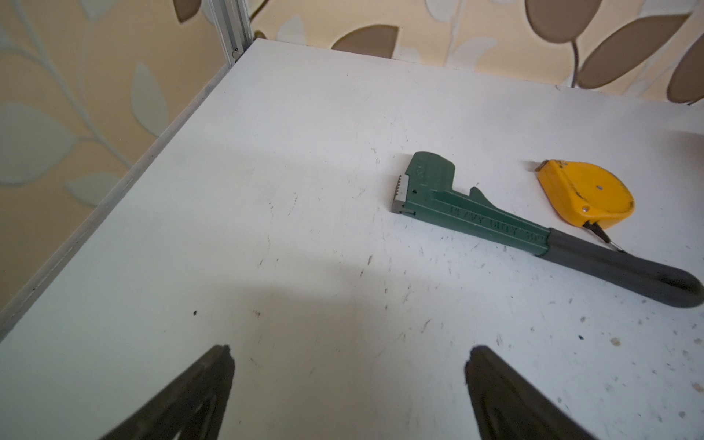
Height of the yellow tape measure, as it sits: 0.021 m
